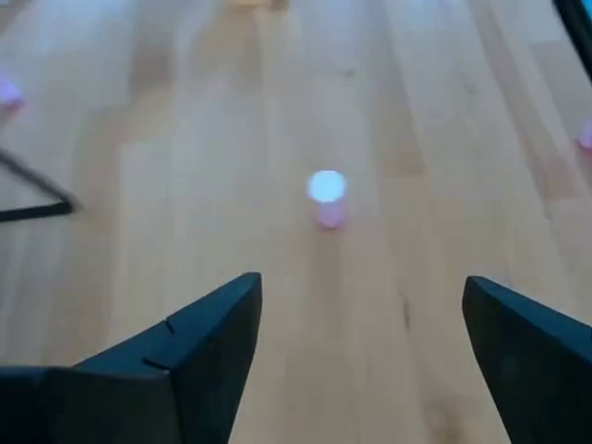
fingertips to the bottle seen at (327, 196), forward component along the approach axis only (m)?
About 0.18m along the axis.
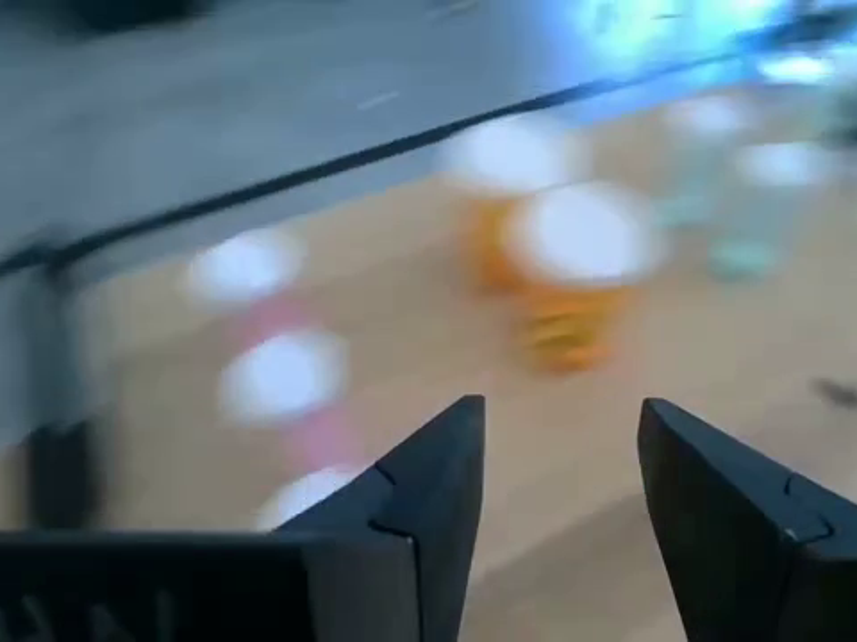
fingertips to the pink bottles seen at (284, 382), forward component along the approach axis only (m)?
About 0.06m along the axis.
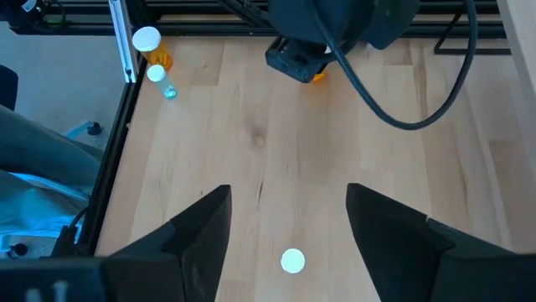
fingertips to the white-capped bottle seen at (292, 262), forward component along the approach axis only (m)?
About 0.14m along the axis.
